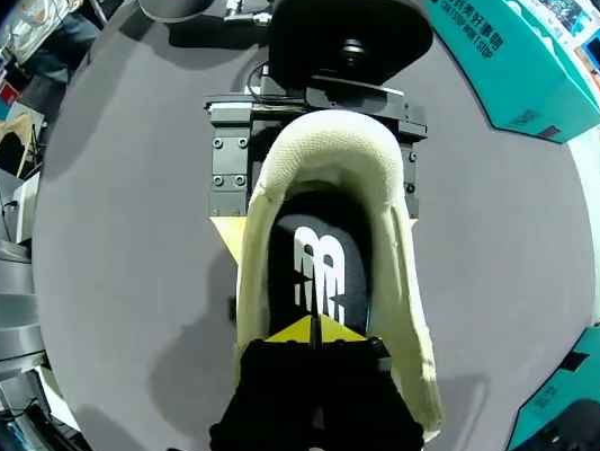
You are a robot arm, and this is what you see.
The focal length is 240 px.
1. Can you tell if the black insole @ (318, 258) is more than 0.3 metres away from the camera? Yes or no?
No.
2. Pixel (222, 387) vs pixel (333, 263): is the first one farther from the camera? Yes or no?
Yes.
3. Identify the one closer to the camera: pixel (172, 47) or pixel (295, 253).
pixel (295, 253)
4. Does pixel (324, 100) fall at a range of less than 0.2 metres from the camera? Yes or no?
Yes.
5. what is distance of pixel (187, 65) to the camera
(in m) Digits only.
0.205
